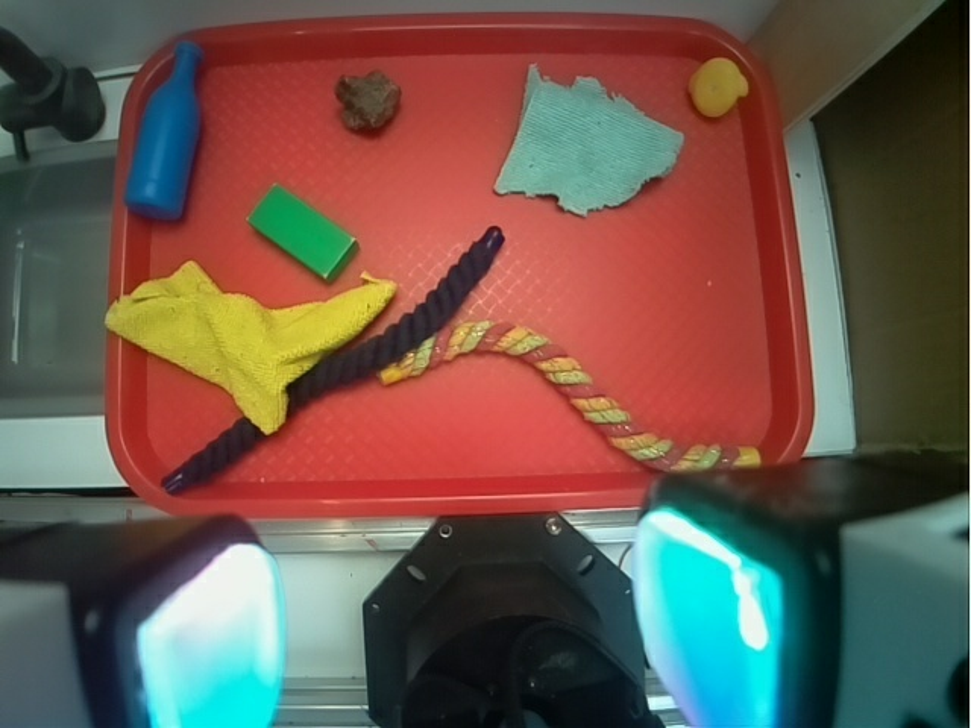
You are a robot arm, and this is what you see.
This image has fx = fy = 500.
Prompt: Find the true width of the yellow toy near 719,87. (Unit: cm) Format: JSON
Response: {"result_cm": 3.7}

